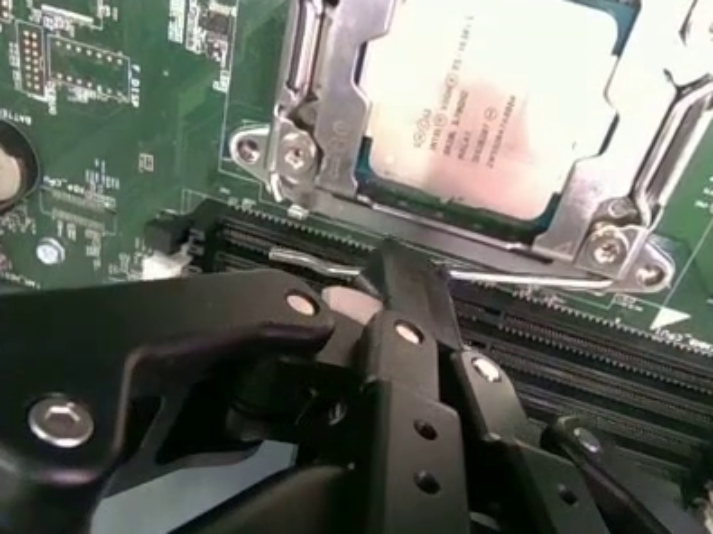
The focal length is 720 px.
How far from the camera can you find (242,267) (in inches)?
7.06

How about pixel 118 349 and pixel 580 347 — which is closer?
pixel 118 349

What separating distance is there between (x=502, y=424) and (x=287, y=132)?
81 mm

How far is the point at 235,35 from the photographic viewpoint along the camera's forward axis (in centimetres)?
15.5

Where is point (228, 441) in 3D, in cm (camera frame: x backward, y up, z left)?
(-11.1, -2.7, 2.0)

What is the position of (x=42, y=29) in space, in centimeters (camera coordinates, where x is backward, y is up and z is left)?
(-16.5, 5.4, 7.1)

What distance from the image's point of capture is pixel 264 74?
158 mm

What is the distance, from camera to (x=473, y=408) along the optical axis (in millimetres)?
113

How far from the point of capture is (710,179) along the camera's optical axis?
0.15 meters

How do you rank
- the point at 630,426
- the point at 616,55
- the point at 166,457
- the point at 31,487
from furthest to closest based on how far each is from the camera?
the point at 630,426 → the point at 616,55 → the point at 166,457 → the point at 31,487

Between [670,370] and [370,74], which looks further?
[670,370]

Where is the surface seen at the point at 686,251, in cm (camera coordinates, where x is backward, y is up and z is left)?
(-15.5, 0.3, -7.2)

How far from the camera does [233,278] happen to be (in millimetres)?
110

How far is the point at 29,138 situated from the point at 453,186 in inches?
4.24

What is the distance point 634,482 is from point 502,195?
0.210 feet

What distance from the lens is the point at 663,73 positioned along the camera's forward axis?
0.13m

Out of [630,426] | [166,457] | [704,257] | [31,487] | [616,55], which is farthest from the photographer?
[630,426]

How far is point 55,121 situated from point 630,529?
0.15 m

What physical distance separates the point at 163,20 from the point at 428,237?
7.5 centimetres

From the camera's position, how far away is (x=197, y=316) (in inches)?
3.85

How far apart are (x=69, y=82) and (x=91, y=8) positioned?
19 mm

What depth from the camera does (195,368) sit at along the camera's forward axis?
3.78 inches

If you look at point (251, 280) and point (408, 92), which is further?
point (408, 92)
